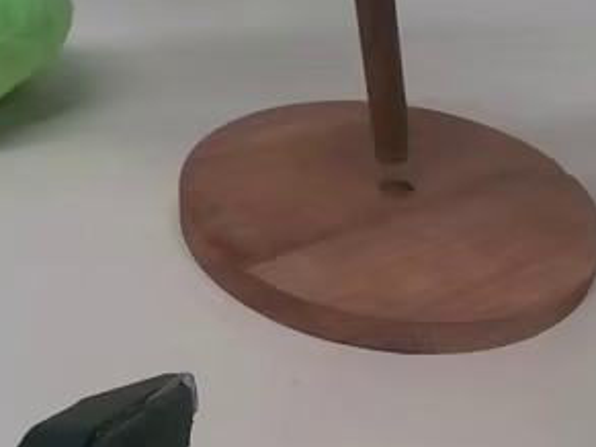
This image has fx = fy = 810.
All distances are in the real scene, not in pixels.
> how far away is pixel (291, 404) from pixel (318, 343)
2.6 cm
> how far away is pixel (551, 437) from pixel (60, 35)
23.1 cm
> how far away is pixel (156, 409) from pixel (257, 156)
20.5 cm
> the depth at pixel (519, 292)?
23.3 cm
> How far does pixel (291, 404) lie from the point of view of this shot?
20.4 cm
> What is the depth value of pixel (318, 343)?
22.5 cm
